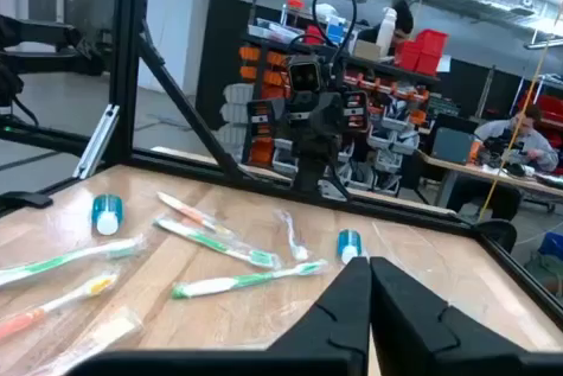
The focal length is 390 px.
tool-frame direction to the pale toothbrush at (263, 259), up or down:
Down
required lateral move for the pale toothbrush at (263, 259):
Left
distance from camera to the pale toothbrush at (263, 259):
20 in
